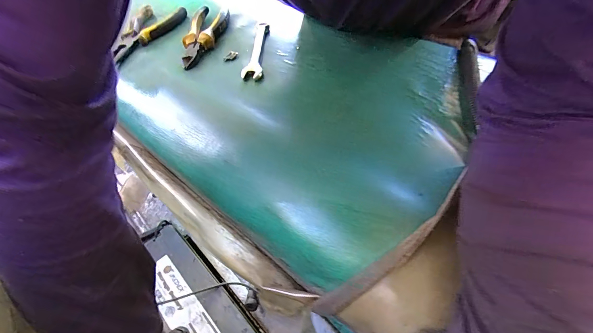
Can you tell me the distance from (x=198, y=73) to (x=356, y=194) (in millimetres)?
277

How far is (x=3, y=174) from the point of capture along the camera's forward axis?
197mm

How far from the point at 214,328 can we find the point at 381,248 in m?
0.35

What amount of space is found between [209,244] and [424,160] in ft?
0.76

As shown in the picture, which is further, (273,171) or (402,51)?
(402,51)

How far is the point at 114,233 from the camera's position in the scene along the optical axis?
0.859 feet

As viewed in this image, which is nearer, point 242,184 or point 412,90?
point 242,184

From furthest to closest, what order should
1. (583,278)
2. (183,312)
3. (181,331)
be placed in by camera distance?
(183,312) → (181,331) → (583,278)

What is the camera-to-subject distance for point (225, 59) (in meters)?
0.42

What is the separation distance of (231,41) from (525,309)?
445mm

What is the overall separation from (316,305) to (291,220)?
0.07 m

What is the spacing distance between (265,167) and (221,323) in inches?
12.06

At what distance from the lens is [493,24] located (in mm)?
460

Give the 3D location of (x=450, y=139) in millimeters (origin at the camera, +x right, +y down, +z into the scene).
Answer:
(150, -27, 301)

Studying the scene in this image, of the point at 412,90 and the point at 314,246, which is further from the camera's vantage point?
the point at 412,90

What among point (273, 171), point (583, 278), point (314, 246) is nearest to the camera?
point (583, 278)

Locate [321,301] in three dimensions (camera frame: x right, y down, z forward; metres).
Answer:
(0.020, 0.110, 0.250)

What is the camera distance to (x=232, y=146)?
0.31 meters

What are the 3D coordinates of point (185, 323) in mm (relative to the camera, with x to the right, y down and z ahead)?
(-168, 237, 467)

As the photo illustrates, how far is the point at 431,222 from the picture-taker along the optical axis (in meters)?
0.23

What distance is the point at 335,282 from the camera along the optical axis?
0.787 feet

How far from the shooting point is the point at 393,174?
0.920 feet

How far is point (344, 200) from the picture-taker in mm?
258
